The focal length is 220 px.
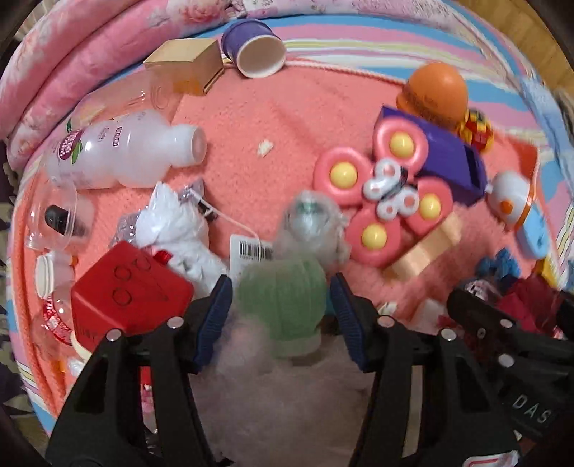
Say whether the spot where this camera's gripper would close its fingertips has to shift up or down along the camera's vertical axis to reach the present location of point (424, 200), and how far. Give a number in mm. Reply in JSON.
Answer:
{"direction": "up", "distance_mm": 58}

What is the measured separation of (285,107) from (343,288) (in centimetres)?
22.9

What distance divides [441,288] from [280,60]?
35.0 cm

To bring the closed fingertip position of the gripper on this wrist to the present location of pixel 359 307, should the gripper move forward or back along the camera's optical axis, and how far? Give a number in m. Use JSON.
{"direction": "back", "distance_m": 0.042}

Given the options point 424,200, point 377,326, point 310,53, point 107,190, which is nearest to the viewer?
point 377,326

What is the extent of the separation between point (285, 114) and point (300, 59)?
0.147 m

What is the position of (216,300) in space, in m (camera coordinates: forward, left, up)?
(0.094, 0.031, -0.032)

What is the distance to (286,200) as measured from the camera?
0.194 metres

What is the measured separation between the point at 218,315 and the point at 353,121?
23.7 cm

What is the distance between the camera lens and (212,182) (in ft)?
0.663

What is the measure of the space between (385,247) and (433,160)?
0.096 meters

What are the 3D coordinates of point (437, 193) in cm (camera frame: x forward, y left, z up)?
(15.1, -12.7, 3.0)

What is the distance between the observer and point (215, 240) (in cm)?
18.3

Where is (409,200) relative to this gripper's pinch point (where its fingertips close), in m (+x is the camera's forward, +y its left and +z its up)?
(0.020, -0.097, 0.057)

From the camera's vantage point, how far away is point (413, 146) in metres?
0.153

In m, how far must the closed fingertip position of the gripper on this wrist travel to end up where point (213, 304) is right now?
0.050

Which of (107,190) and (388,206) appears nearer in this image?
(388,206)

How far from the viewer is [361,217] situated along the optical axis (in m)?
0.164

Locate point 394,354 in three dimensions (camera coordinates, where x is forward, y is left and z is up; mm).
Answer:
(60, -37, -42)

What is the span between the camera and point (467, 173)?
6.32 inches

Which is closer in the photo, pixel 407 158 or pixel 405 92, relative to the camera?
pixel 407 158

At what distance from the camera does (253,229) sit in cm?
18.5

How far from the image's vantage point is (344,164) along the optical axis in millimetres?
164

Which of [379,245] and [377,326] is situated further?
[379,245]

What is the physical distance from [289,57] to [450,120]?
264 mm

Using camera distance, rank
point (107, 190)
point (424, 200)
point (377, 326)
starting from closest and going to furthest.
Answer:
point (377, 326) < point (424, 200) < point (107, 190)

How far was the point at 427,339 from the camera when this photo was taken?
69 mm
